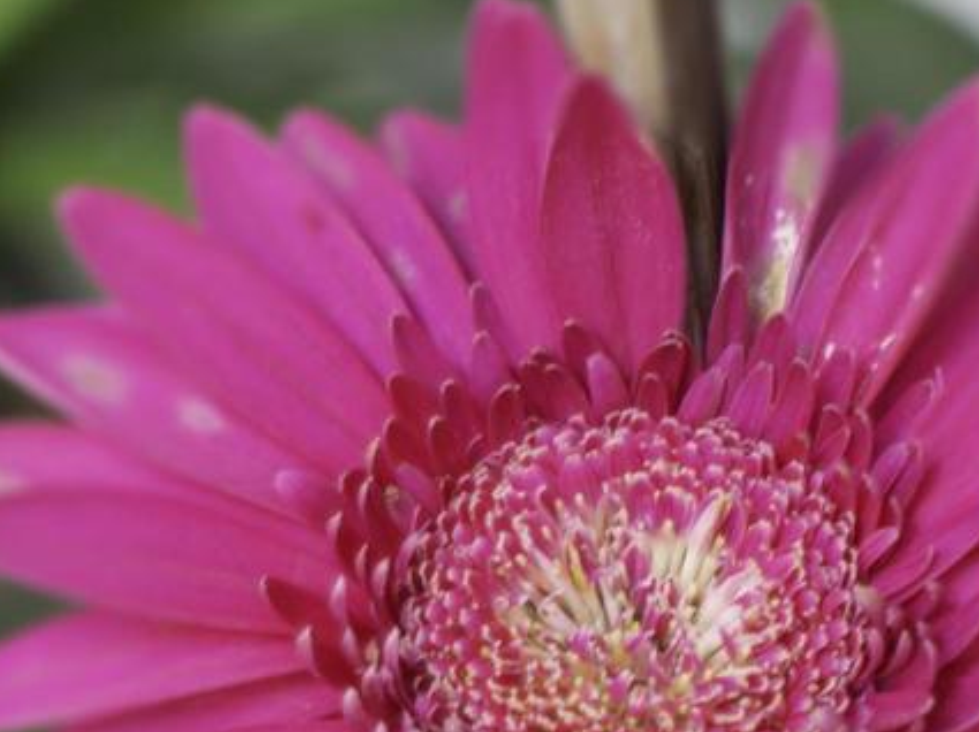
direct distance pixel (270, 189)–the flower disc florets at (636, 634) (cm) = 3.7
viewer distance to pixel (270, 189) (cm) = 24.6
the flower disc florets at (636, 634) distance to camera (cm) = 24.9
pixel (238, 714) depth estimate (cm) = 24.0
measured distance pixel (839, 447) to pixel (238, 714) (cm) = 4.2
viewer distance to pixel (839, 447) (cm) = 24.0
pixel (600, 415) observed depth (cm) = 24.4
